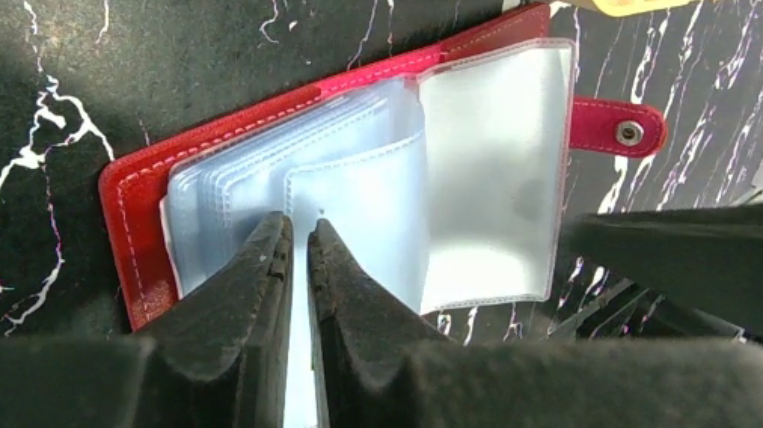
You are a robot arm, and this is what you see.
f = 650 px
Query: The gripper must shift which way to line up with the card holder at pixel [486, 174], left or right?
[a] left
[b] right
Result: b
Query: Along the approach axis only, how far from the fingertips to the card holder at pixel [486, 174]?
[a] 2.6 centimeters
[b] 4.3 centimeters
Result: b
